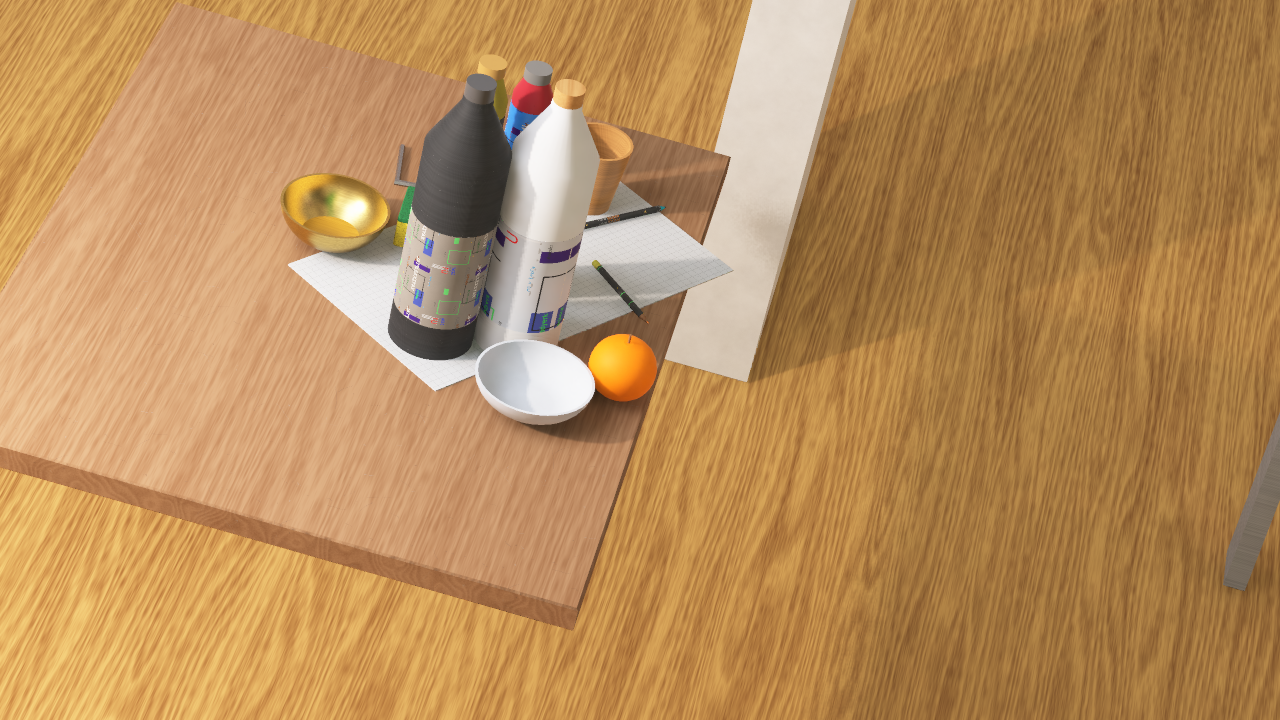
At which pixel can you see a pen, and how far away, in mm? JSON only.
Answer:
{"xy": [623, 216], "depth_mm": 4075}

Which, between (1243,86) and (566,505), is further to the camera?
(1243,86)

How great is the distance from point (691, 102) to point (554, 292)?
7.125 feet

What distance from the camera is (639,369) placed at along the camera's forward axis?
3789 millimetres

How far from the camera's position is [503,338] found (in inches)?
150.59

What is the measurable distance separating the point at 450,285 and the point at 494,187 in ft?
0.394

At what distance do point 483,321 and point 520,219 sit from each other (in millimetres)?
143

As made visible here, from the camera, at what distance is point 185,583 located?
4805 mm

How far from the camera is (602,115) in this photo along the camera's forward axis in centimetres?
585.5

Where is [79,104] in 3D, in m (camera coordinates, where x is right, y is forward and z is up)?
(-0.833, 5.601, 0.380)

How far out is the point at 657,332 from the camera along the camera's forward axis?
3933mm

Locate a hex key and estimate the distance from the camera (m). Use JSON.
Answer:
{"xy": [399, 169], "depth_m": 4.066}

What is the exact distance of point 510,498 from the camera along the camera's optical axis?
366.9 cm

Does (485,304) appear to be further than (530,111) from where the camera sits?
No

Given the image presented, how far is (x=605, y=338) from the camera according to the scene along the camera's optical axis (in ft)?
12.518

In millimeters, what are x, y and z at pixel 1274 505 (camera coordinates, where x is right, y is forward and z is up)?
(863, 5126, -198)

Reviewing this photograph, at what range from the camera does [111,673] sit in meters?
4.647

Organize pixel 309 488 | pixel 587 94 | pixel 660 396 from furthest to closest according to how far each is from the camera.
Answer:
pixel 587 94, pixel 660 396, pixel 309 488

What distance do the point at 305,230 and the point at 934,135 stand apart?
2.277 m
